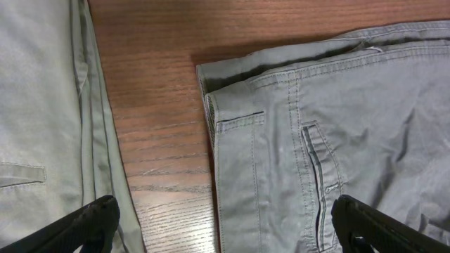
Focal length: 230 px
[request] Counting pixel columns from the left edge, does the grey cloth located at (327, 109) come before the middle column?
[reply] No
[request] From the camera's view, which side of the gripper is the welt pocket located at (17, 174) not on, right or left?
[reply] Right
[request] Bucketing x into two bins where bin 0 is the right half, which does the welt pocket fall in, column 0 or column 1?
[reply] Column 1
